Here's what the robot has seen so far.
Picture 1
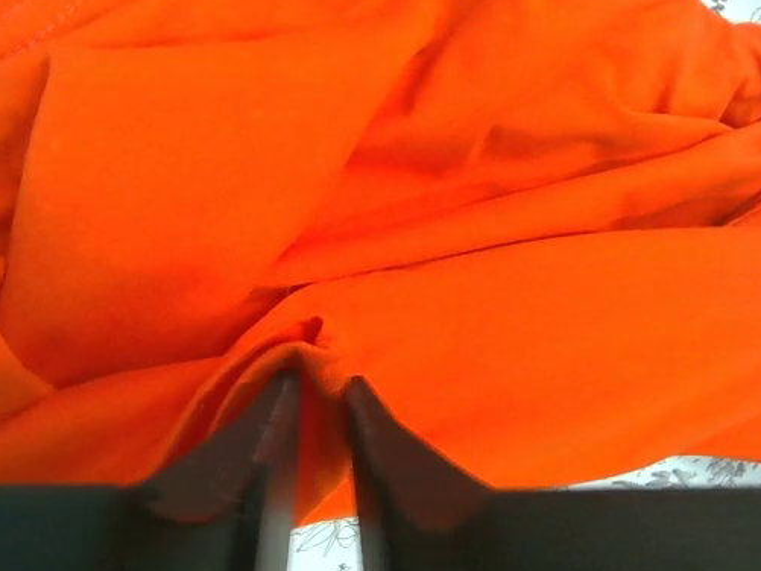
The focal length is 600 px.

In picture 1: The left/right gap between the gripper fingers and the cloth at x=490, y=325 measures 6 cm right.
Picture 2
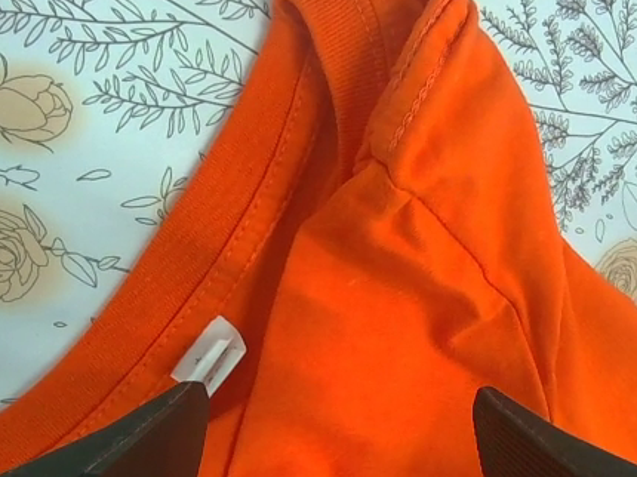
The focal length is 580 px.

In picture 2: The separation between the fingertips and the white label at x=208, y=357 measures 5 cm.
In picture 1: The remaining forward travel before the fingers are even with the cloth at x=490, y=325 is 5 cm.
